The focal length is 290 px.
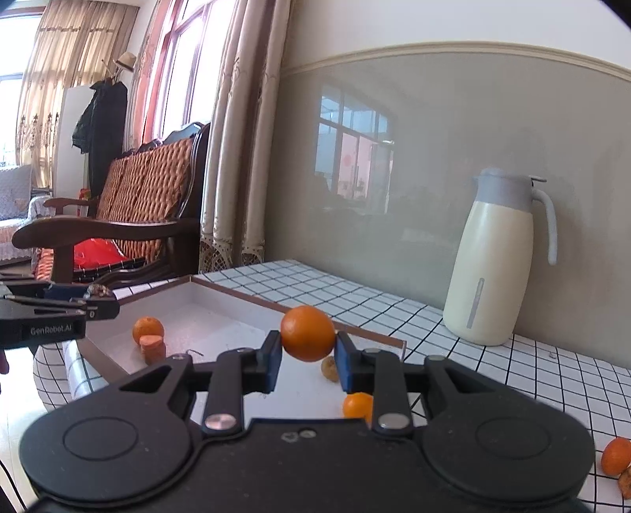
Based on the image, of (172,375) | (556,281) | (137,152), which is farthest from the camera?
(137,152)

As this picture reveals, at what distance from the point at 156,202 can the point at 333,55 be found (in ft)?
2.534

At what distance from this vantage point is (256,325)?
389mm

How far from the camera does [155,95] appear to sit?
1.591 meters

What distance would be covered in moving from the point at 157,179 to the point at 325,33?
79.7 centimetres

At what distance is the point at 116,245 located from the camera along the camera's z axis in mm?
1168

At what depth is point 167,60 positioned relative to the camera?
1.528 metres

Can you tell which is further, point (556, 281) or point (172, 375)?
point (556, 281)

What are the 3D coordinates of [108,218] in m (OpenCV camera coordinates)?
(-1.206, -0.300, 1.439)

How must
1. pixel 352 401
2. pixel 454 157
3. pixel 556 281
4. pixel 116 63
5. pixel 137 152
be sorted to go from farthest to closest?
pixel 116 63 > pixel 137 152 > pixel 454 157 > pixel 556 281 > pixel 352 401

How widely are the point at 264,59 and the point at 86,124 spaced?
198.7cm

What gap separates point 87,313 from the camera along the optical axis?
181 mm

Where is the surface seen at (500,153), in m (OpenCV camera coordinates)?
(0.351, -0.211, 0.427)

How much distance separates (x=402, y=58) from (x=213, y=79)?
1.032 meters

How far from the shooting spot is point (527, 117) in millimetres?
374

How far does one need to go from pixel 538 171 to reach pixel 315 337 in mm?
518

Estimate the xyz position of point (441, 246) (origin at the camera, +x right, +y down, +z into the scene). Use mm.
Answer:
(257, -43, 533)

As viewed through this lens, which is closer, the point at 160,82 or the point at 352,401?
the point at 352,401

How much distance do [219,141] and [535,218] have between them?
29.92 inches

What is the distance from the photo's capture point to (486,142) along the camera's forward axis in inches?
17.34

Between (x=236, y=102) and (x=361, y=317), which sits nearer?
(x=361, y=317)

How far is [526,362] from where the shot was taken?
33.7cm

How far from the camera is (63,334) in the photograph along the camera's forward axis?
0.136 metres
